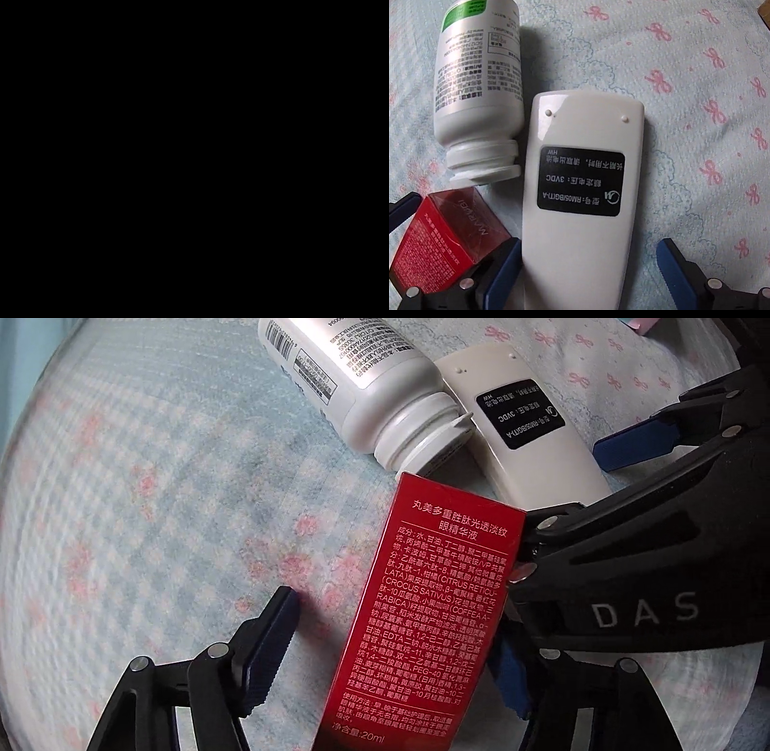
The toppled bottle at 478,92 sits 3.0 inches from the camera.
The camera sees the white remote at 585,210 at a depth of 3.6 inches.
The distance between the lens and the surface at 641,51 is 4.2 inches.
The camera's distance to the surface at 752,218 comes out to 3.8 inches.
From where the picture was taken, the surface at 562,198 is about 3.7 inches away.
